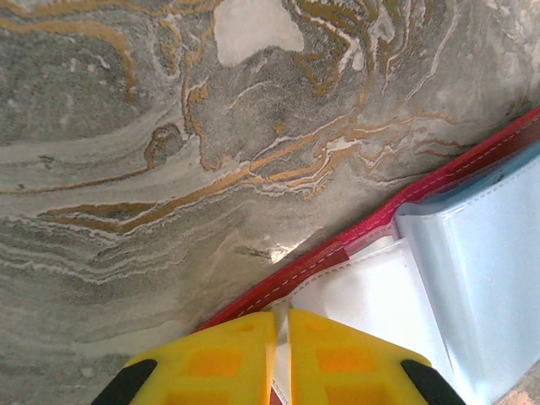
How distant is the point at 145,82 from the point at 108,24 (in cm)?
1.2

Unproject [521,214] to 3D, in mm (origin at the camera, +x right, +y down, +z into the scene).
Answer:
(78, 4, 103)

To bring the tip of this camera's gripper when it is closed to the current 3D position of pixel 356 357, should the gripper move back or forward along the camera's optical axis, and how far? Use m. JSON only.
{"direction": "back", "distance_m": 0.026}

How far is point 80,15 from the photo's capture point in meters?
0.061

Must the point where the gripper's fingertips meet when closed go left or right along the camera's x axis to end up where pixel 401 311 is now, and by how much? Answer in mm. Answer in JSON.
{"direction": "right", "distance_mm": 39}

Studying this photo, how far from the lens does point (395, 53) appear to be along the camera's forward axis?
0.091m

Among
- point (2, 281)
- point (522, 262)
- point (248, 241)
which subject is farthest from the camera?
point (522, 262)

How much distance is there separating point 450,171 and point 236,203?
72mm

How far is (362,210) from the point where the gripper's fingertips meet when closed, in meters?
0.042

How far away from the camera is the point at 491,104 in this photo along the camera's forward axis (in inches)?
4.39

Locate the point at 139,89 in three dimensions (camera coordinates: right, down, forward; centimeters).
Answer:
(-2.8, -2.3, 6.8)

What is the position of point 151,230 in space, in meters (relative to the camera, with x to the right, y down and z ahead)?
(-0.028, 0.006, 0.076)

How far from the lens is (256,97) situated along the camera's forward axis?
0.255 ft

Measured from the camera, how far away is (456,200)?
0.094 metres

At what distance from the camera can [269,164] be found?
8.4cm

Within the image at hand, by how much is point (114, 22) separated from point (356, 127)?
0.204 feet

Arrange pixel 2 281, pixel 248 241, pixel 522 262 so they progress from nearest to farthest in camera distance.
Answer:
pixel 2 281
pixel 248 241
pixel 522 262

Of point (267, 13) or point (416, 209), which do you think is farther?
point (416, 209)

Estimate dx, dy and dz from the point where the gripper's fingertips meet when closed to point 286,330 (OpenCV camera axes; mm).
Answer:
(2, 1, 2)

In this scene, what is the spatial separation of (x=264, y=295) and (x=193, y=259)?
0.023 meters

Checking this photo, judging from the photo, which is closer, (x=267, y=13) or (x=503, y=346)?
(x=267, y=13)

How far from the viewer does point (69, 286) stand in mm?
71

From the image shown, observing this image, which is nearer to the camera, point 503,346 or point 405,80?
point 405,80

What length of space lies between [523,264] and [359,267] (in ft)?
0.198

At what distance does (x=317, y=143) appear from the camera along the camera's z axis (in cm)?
8.8

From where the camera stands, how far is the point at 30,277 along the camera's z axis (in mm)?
68

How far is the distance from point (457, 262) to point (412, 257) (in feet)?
0.042
